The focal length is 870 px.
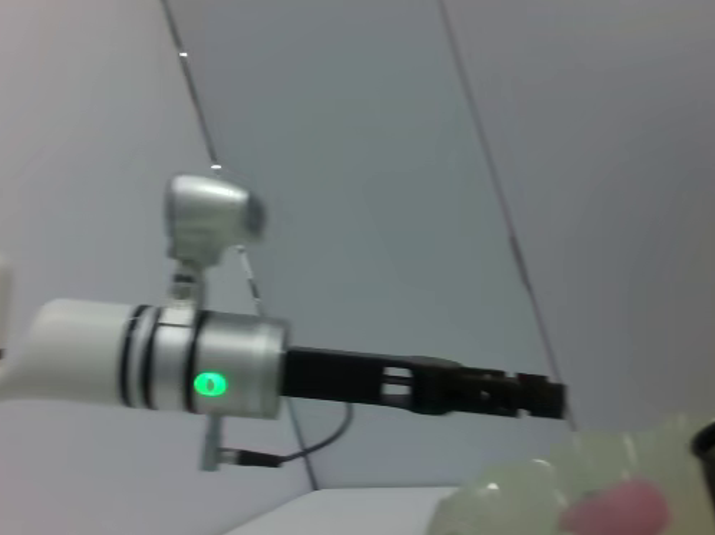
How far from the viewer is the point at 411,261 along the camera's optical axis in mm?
799

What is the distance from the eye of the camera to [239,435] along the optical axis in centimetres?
97.4

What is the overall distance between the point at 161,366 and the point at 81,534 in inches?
18.10

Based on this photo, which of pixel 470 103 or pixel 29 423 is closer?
pixel 470 103

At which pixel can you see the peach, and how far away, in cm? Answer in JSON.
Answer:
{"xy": [616, 509], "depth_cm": 50.4}

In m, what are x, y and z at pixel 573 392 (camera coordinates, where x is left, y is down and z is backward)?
(-0.172, 0.099, -0.695)

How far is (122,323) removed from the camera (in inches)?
19.24

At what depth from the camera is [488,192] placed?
70.9cm

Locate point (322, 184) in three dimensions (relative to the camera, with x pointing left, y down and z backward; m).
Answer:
(0.035, -0.084, -0.870)

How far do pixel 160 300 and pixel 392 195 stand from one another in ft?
1.01

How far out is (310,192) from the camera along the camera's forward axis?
34.96 inches

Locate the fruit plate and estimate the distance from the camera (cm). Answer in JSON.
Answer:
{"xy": [530, 525], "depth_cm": 57.5}

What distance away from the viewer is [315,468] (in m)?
1.01

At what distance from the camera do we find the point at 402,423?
34.13 inches

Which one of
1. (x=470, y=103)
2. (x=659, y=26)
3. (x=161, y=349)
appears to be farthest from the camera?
(x=470, y=103)

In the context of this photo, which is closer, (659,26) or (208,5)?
(659,26)

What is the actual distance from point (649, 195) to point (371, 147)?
0.28 metres

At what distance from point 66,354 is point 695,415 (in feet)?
1.39

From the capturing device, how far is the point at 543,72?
64.3 centimetres
